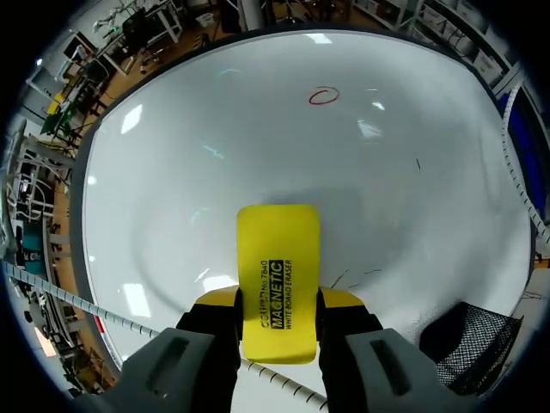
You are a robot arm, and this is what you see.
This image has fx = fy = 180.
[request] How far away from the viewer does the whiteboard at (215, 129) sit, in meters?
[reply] 0.148
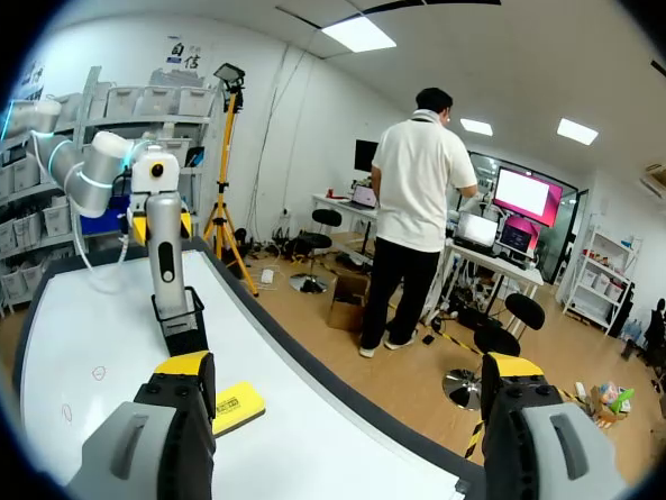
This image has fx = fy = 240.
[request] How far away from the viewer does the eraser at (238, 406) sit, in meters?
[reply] 0.237
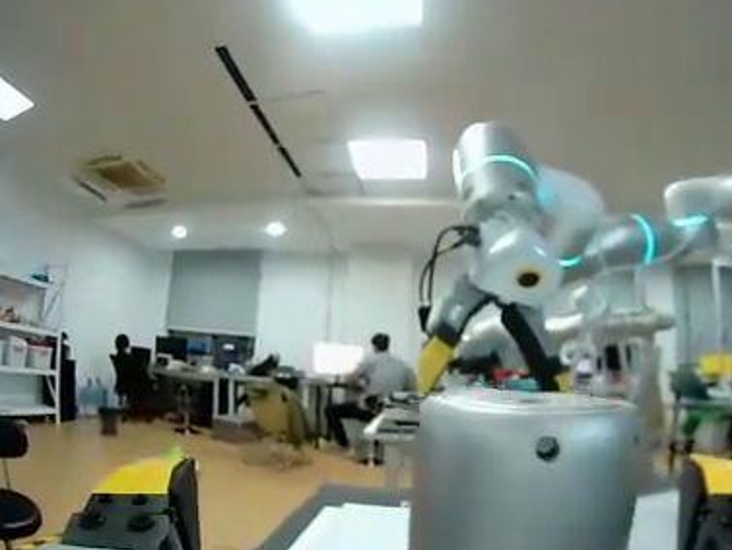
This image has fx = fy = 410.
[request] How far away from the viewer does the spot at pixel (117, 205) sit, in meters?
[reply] 4.304
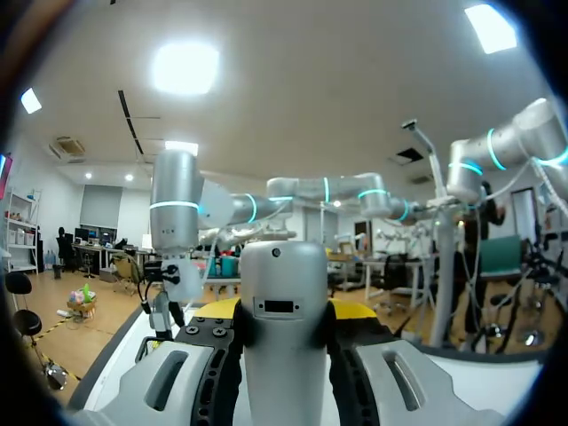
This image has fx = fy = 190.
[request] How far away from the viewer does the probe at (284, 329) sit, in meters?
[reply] 0.079
